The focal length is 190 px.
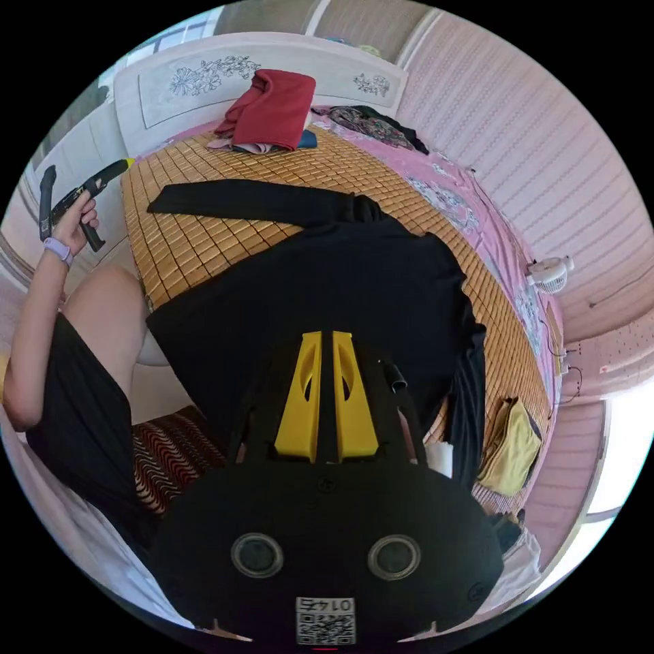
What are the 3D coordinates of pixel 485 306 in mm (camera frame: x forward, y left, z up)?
(436, -457, 76)

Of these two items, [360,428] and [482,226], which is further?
[482,226]

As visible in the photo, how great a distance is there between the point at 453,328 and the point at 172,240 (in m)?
0.609

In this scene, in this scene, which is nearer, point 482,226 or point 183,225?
point 183,225

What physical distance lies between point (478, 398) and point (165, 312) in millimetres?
633

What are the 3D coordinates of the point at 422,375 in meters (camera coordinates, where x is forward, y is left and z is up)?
(0.314, -0.171, -0.075)

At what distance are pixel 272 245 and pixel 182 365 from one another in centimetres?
24.9

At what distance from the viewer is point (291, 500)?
0.039 m

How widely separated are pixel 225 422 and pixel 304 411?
0.751ft

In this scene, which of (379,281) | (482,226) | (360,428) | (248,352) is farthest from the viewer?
(482,226)

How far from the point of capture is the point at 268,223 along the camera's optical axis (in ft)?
1.072

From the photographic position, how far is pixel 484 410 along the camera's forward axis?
1.093 ft

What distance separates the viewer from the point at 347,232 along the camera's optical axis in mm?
353

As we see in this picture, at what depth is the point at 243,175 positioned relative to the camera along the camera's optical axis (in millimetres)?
352

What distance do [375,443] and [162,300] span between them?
35.9 centimetres

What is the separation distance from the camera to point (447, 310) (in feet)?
1.220

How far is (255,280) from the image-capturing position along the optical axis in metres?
0.285

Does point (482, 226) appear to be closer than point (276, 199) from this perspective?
No

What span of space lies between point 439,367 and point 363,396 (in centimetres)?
32.3

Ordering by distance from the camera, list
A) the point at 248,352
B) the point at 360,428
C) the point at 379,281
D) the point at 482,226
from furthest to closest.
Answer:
the point at 482,226
the point at 379,281
the point at 248,352
the point at 360,428

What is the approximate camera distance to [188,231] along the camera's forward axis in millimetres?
283

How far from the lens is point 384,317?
32.5 centimetres

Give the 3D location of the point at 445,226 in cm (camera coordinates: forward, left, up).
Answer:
(49.8, -38.9, 35.0)
